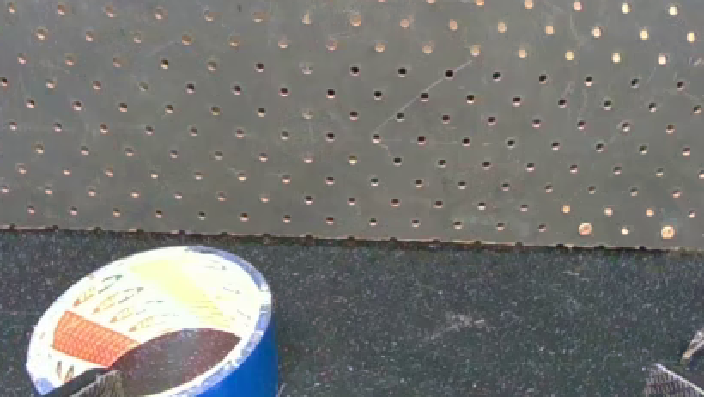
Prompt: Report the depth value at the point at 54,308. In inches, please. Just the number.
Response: 9

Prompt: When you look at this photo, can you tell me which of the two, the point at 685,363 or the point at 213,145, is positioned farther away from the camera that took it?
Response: point at 213,145

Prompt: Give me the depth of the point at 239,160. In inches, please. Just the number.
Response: 13

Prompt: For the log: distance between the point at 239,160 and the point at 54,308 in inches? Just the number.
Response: 5

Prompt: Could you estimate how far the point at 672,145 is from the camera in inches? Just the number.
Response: 12

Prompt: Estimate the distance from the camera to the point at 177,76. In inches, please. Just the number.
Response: 12

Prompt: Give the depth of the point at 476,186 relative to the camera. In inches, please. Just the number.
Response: 13

